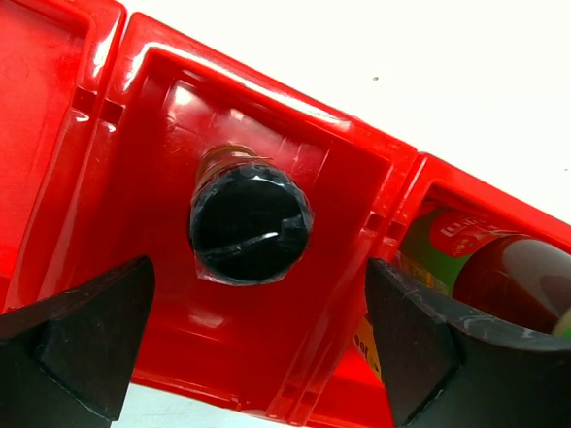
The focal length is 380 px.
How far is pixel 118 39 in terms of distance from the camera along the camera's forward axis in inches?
4.95

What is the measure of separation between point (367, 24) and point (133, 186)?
159 millimetres

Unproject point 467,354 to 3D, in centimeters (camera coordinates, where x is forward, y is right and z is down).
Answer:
(7.1, 3.4, 2.6)

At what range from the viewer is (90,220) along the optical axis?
5.64 inches

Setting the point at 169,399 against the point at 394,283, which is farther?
the point at 169,399

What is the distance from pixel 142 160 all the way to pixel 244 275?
0.115 meters

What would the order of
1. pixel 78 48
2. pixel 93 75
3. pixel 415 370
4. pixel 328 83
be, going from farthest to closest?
pixel 328 83 → pixel 78 48 → pixel 93 75 → pixel 415 370

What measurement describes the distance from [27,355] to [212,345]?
0.179 meters

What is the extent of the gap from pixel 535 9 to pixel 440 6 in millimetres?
61

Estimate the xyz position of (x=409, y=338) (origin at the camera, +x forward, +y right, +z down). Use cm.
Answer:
(10.1, 3.3, 3.3)

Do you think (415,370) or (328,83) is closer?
(415,370)

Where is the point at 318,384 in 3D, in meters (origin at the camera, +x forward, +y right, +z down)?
(0.178, 0.015, 0.081)

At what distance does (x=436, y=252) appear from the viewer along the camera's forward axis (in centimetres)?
18.7

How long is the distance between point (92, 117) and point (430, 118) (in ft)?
0.628

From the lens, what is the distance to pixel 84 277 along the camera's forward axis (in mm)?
164

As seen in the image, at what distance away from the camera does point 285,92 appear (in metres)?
0.142

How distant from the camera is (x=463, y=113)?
24.1 centimetres

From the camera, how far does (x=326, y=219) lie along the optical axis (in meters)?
0.195

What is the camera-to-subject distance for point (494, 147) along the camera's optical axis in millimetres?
252

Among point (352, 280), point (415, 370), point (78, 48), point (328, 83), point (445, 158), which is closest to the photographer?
point (415, 370)

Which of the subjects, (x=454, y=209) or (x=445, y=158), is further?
(x=445, y=158)

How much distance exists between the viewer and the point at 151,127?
19.8 centimetres

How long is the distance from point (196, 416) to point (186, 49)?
24.1 centimetres
